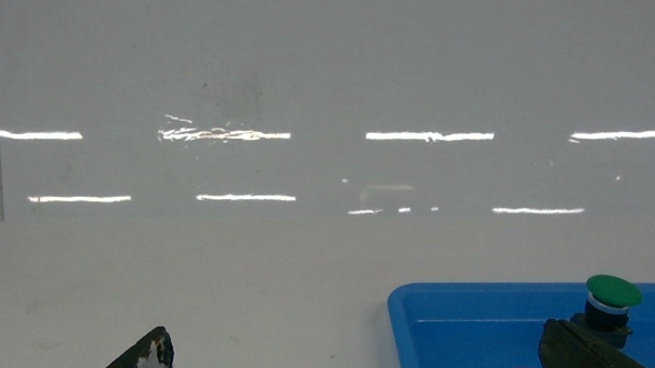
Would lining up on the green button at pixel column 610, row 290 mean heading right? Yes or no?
Yes.

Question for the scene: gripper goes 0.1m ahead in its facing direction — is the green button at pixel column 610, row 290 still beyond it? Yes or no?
Yes.

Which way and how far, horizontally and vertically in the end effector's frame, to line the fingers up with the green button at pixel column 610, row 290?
0.216m to the right and 0.142m down.

